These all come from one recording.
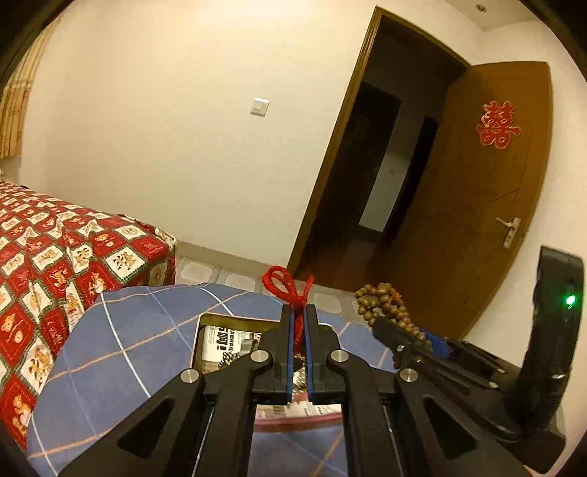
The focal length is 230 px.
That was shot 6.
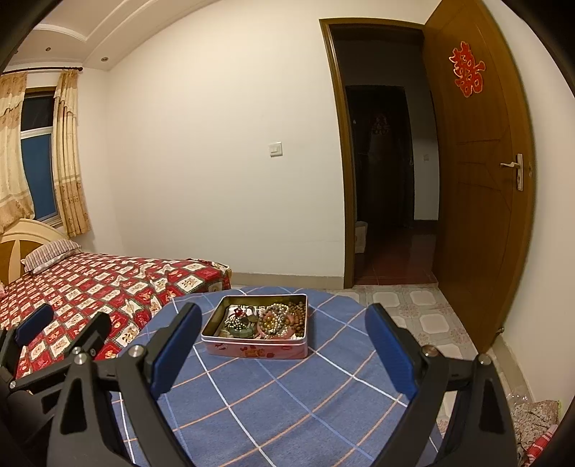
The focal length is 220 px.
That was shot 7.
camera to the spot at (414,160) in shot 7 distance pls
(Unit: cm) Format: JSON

{"result_cm": 248.0}

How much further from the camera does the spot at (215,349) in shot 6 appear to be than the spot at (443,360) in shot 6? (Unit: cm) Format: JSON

{"result_cm": 17.6}

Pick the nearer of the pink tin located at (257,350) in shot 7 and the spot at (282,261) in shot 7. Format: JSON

{"result": "pink tin located at (257,350) in shot 7"}

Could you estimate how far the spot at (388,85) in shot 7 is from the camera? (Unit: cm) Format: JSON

{"result_cm": 217.7}

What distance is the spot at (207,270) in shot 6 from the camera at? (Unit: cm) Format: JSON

{"result_cm": 141.9}

